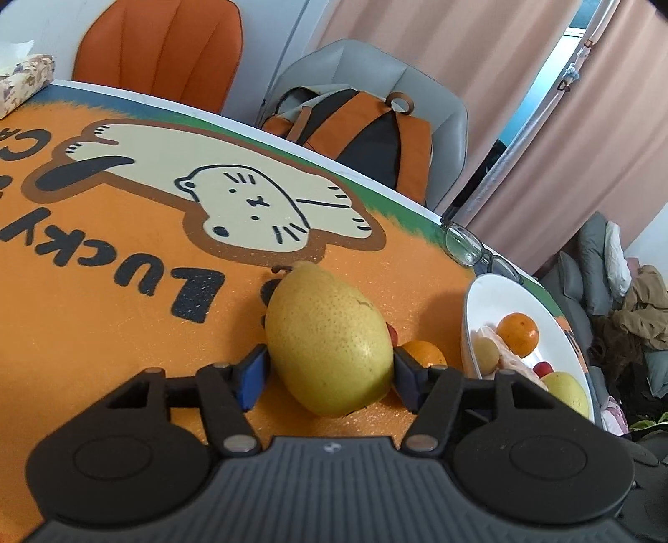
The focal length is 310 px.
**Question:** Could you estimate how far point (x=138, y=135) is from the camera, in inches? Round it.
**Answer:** 10in or so.

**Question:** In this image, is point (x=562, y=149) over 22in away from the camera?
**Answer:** yes

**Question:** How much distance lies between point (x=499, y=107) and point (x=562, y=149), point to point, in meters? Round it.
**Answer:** About 0.42m apart.

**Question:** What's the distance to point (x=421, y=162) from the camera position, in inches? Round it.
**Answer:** Point (x=421, y=162) sits about 23in away.

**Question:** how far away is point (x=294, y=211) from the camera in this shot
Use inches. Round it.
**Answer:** It's 11in away.

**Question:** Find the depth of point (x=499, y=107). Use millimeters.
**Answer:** 1136mm, roughly.

